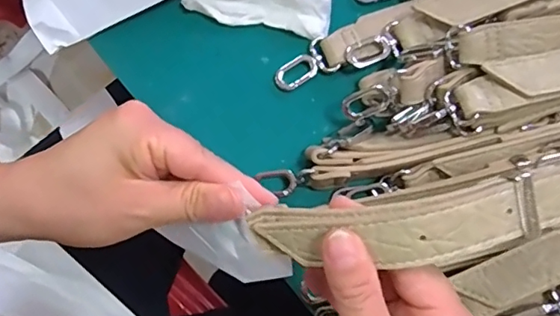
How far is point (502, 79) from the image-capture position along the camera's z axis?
314mm

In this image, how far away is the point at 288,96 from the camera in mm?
352

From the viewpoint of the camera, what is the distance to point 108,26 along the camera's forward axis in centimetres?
34.2

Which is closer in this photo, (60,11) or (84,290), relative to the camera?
(60,11)

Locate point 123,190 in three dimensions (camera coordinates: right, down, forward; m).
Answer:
(-0.072, 0.015, 0.240)

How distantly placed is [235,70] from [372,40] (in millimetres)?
91

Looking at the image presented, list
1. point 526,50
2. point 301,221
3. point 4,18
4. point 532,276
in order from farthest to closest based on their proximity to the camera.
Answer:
point 4,18, point 526,50, point 532,276, point 301,221

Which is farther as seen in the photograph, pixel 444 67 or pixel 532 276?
pixel 444 67

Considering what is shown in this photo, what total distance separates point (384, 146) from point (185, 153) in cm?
13.7

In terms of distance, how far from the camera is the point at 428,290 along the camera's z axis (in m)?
0.231

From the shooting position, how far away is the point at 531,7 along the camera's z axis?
0.338 meters

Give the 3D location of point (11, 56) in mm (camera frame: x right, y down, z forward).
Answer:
(-562, -212, 1059)

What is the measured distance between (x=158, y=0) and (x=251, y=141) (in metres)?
0.112

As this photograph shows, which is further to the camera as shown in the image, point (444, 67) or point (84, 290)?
point (84, 290)

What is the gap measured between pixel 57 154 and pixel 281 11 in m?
0.179

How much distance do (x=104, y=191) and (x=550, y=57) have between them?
25.9 centimetres

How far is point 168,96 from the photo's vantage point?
1.141 feet

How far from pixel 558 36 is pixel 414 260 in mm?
184

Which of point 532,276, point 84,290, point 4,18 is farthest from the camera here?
point 4,18

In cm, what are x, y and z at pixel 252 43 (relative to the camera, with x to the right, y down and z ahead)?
(-1.9, -7.7, 35.2)

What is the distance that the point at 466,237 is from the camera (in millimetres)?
227

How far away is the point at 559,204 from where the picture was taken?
23.8 cm

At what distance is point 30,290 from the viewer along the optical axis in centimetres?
40.7
